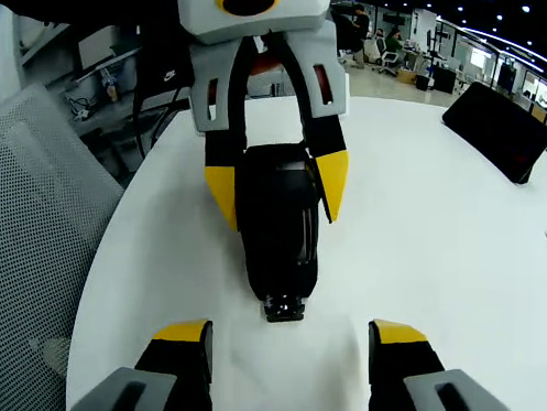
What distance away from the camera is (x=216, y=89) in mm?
128

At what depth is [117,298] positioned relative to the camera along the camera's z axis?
153 millimetres

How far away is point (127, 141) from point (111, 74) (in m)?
0.43

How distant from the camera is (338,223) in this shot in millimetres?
202

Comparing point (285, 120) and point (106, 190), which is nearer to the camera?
point (106, 190)

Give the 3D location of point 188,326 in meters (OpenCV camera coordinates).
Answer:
(-0.039, 0.055, 0.092)

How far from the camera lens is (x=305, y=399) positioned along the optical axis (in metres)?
0.10

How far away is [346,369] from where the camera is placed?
11.3 centimetres

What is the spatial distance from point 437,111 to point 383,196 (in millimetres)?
420

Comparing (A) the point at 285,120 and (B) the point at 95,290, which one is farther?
(A) the point at 285,120

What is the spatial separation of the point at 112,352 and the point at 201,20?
223 mm

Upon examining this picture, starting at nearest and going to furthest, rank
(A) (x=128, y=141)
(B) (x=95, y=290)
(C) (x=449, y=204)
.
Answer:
(B) (x=95, y=290)
(C) (x=449, y=204)
(A) (x=128, y=141)

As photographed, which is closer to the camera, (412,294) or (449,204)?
(412,294)

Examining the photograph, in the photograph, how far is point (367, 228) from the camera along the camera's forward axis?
195mm

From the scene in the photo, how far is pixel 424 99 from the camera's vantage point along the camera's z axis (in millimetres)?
2851

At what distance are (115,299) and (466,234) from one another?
0.34 metres

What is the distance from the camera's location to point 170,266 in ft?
0.58

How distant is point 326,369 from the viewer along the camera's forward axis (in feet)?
0.38

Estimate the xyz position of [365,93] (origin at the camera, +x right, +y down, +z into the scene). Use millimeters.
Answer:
(1279, -1588, 2827)

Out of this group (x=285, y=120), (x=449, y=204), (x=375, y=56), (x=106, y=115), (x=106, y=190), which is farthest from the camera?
(x=375, y=56)

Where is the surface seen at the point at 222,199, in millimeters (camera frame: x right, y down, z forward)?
(-32, -4, 145)

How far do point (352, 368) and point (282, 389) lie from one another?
0.04 meters

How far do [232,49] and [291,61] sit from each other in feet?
0.12
